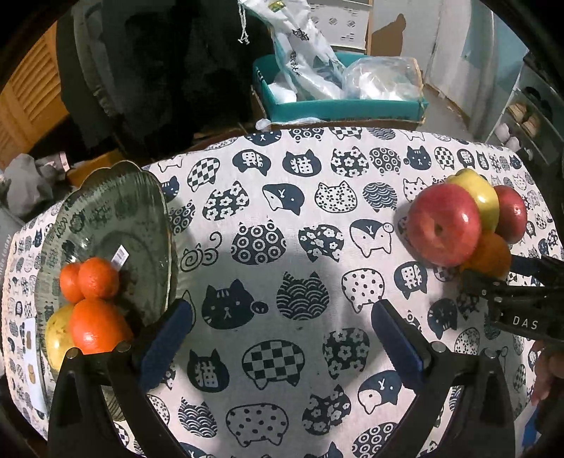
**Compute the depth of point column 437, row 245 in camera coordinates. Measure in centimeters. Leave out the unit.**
14.0

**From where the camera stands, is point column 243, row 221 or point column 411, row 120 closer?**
point column 243, row 221

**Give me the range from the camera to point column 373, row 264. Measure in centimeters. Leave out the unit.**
16.9

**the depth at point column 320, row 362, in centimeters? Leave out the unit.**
12.9

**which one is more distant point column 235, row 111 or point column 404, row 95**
point column 235, row 111

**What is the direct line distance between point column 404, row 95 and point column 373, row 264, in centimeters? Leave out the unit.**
41.0

